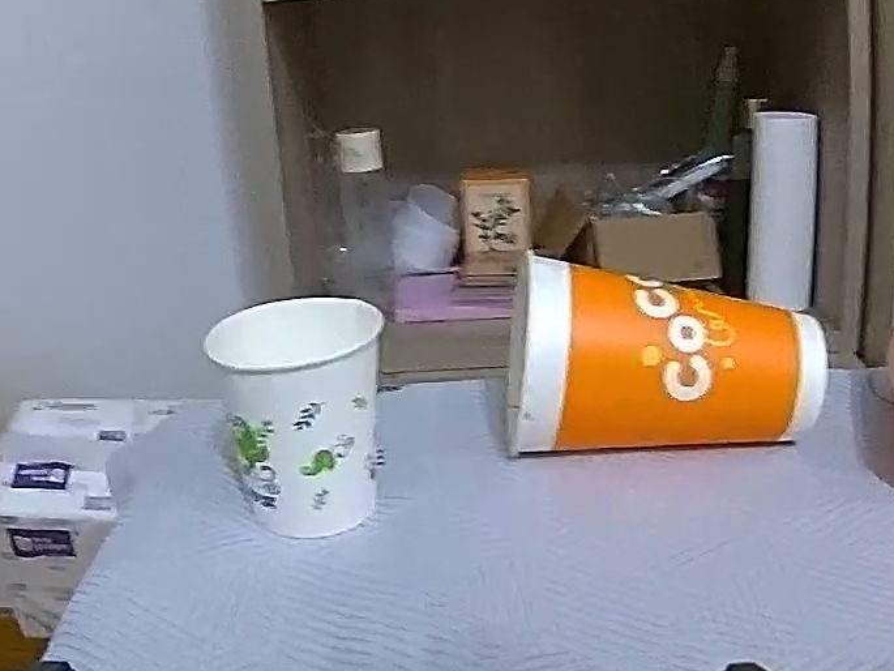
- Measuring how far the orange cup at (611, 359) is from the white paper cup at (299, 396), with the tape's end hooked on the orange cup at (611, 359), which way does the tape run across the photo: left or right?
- left
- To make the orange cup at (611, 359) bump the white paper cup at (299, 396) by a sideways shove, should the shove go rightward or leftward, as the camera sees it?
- leftward
